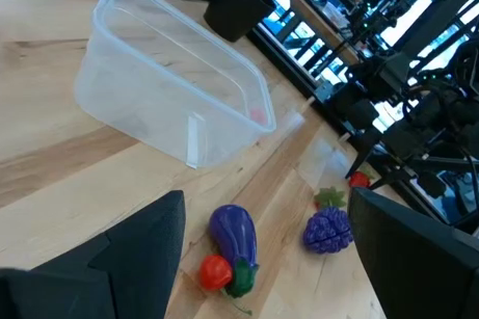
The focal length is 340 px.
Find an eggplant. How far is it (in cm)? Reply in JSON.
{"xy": [232, 223], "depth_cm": 27.9}
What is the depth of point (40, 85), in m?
0.272
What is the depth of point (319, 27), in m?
2.105
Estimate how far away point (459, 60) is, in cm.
48.3
